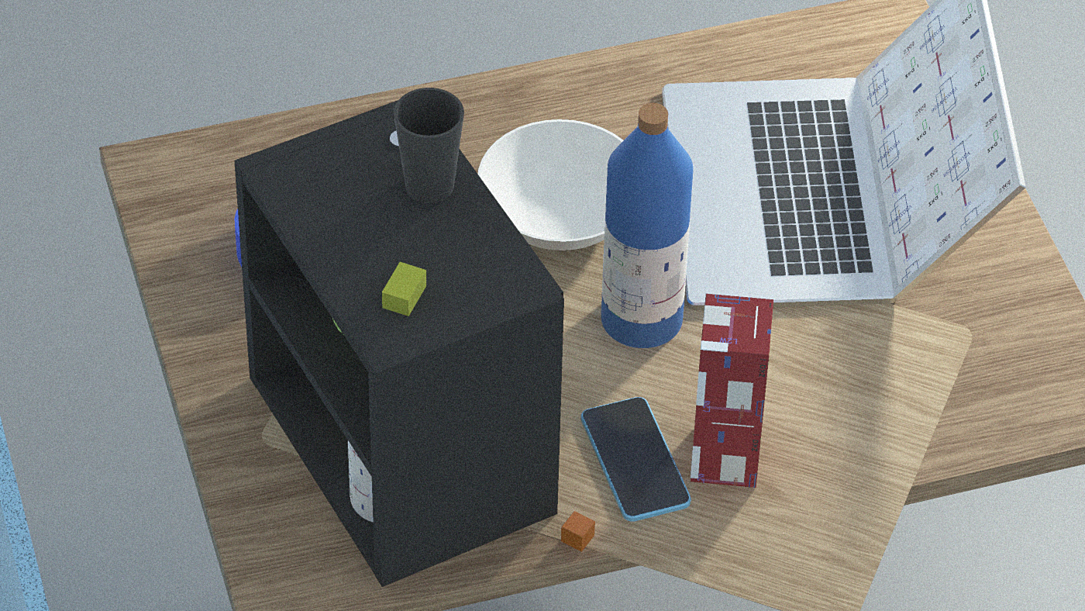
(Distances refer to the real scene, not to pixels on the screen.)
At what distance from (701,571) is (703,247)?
43.2 cm

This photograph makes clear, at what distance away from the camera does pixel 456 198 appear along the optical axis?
3.432 metres

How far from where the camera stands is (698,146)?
3.929m

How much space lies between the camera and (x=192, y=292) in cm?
378.8

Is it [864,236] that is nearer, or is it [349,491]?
[349,491]

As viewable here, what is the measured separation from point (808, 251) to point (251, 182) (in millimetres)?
693

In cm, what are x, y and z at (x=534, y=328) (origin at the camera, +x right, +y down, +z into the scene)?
(-0.8, 2.2, 335.6)

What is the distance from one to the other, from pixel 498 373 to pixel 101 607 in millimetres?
1097

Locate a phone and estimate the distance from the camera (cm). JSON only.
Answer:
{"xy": [635, 459], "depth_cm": 363.4}

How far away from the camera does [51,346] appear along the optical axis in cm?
458.4

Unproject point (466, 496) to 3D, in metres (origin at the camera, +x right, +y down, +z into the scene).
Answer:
(-0.076, 0.190, 3.493)

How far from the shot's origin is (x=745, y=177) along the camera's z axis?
3898 mm

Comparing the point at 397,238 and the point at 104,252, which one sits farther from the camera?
the point at 104,252

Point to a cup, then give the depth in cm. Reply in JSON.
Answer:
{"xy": [428, 142], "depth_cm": 334.9}

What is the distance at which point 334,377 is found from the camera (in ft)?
11.428

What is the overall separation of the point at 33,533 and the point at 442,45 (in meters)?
1.005

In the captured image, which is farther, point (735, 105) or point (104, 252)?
point (104, 252)

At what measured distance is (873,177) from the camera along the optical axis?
12.799 feet

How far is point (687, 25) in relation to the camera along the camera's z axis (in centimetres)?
500.3
